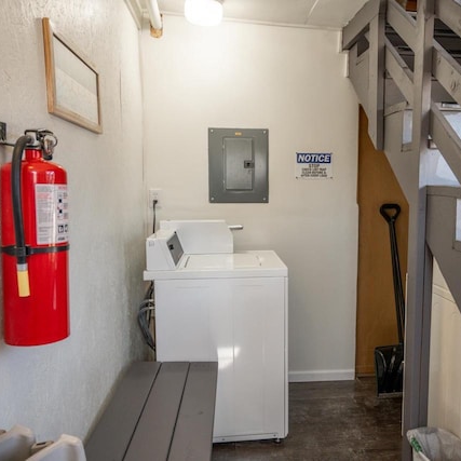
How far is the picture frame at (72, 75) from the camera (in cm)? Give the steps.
Endpoints: (43, 18), (99, 134)
True size: about 42.9 cm
Size in the image = sqrt((99 - 43)^2 + (134 - 18)^2) = 129 px
Focal length: about 390 px
Distance = focal length * true size / size in the image = 390 * 42.9 / 129 = 129.7 cm
